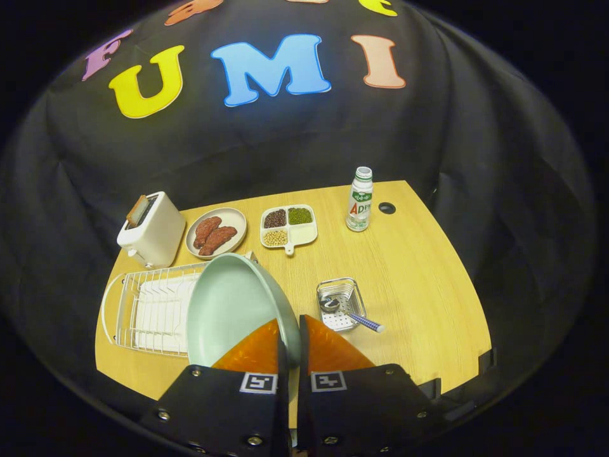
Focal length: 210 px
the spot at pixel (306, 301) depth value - 42.1 centimeters.
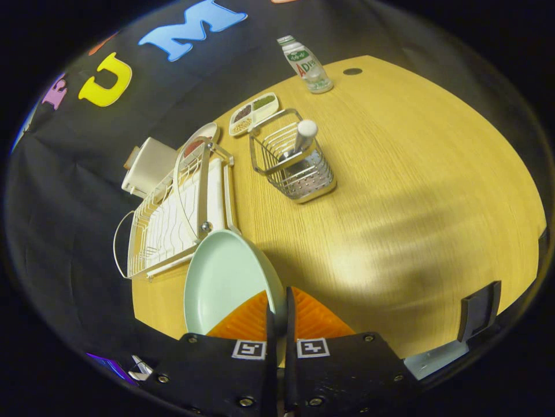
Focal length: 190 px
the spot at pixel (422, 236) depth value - 16.0 centimeters.
